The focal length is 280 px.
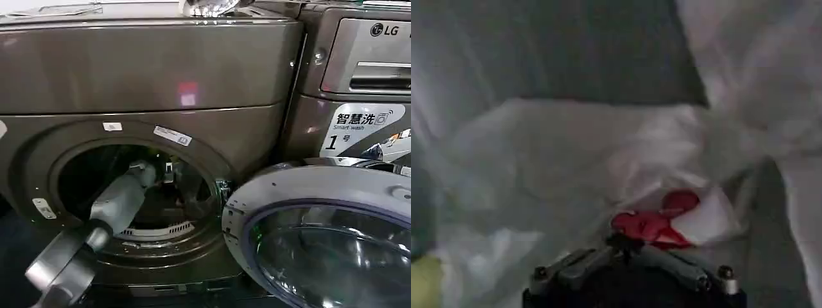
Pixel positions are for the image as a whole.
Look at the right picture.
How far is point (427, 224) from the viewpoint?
272 mm

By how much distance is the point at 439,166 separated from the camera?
0.867ft

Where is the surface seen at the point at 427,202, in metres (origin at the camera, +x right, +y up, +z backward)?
(-0.190, -0.049, -0.268)

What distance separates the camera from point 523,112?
0.865ft

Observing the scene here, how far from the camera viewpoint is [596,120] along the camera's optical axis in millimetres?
269

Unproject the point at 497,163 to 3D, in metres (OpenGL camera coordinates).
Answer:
(-0.119, -0.010, -0.270)

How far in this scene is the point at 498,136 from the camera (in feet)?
0.87

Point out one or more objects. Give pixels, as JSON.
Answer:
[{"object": "pale grey-white garment", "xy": [591, 158]}]

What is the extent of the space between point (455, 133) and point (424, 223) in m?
0.10

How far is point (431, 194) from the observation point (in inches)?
10.51

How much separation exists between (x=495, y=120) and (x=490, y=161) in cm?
4.0

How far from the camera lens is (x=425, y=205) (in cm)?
26.9

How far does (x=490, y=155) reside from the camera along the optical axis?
10.55 inches
